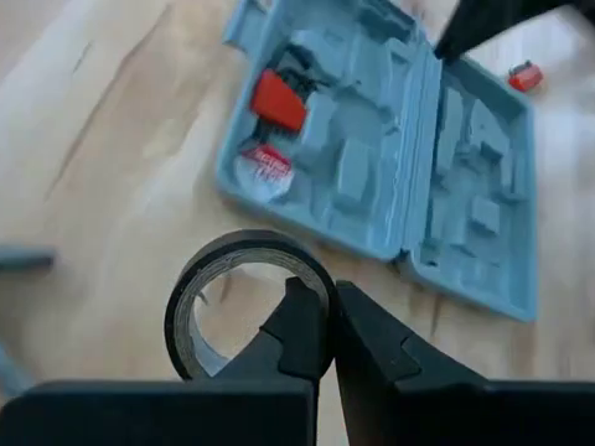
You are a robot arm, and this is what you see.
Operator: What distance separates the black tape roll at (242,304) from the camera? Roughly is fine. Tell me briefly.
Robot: 214 millimetres, roughly.
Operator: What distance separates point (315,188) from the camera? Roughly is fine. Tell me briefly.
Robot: 252 millimetres, roughly.
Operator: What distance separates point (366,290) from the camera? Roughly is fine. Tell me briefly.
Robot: 255 millimetres, roughly.
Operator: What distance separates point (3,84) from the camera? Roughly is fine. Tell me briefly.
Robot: 185 millimetres, roughly.
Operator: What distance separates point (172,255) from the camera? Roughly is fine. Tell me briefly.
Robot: 203 millimetres, roughly.
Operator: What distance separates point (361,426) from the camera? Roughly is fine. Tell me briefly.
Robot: 71 millimetres, roughly.
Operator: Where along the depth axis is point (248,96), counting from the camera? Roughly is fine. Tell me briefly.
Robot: Estimated at 229 millimetres.
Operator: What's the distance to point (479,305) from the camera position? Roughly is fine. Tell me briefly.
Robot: Looks like 285 millimetres.
